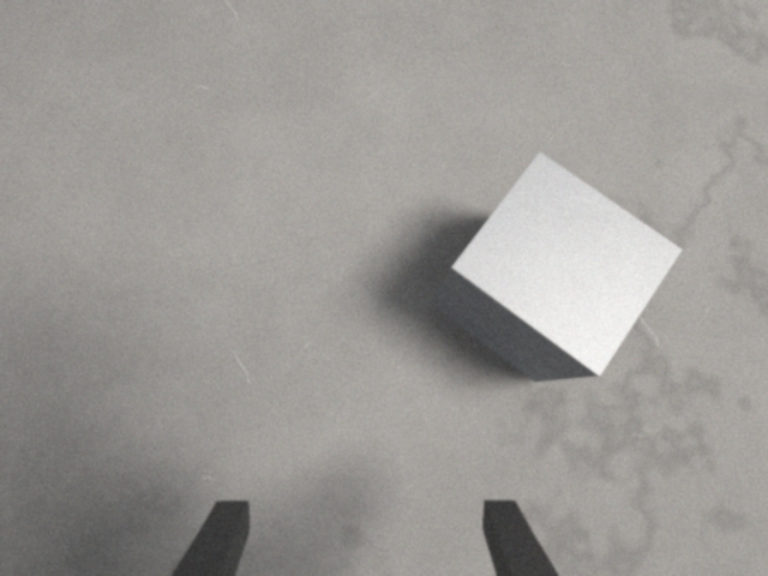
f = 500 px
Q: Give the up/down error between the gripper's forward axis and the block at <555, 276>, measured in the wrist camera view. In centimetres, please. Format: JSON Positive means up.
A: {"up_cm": 4.9}
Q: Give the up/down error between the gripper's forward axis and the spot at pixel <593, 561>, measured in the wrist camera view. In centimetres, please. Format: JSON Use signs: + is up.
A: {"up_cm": -5.2}
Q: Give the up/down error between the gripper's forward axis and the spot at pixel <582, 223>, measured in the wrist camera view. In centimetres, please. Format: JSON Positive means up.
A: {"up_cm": 6.2}
